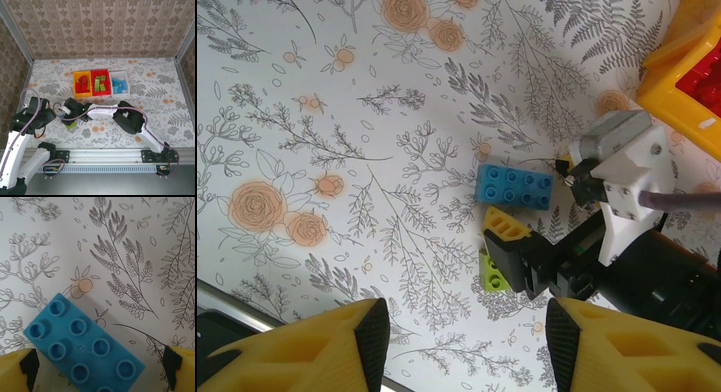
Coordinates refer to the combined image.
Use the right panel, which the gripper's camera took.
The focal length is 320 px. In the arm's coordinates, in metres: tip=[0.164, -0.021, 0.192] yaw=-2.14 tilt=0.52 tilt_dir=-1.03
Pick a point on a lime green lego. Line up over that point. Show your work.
Lime green lego: at (494, 273)
Going straight down, the gripper lands at: (413, 239)
Gap right in the picture ≈ 0.065 m
Gap up in the picture ≈ -0.030 m
Picture right, in the arm's axes = (cos(yaw), sin(yaw)) = (cos(-2.14), sin(-2.14)) = (-0.539, -0.842)
Picture up, in the arm's axes = (-sin(yaw), cos(yaw)) = (0.842, -0.539)
Move = gap right × picture right + gap up × picture up = 0.065 × (-0.539, -0.842) + (-0.030) × (0.842, -0.539) = (-0.060, -0.039) m
Goal = tip + move = (0.164, -0.021) + (-0.060, -0.039) = (0.104, -0.060) m
Length of the move = √((-0.060)² + (-0.039)²) = 0.072 m
Lined up before the move (within 0.02 m)? 0.072 ≥ 0.02, so no
